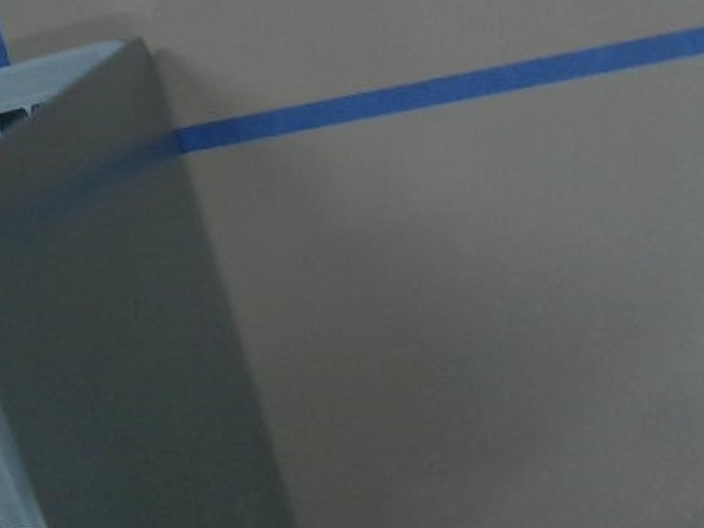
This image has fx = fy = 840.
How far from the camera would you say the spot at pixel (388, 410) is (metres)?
Its depth is about 0.361 metres.
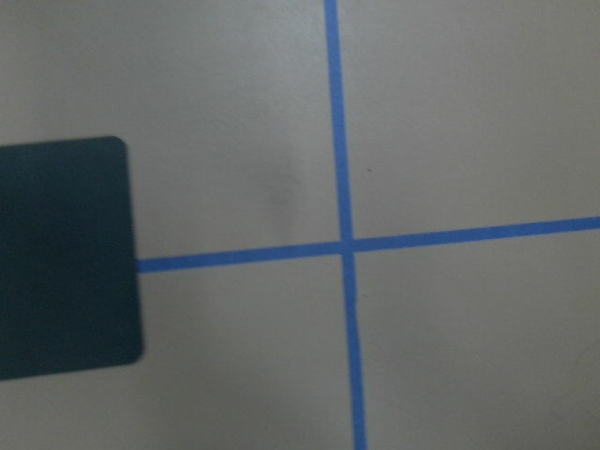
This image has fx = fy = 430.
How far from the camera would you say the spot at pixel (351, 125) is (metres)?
Its depth is about 0.317 metres.
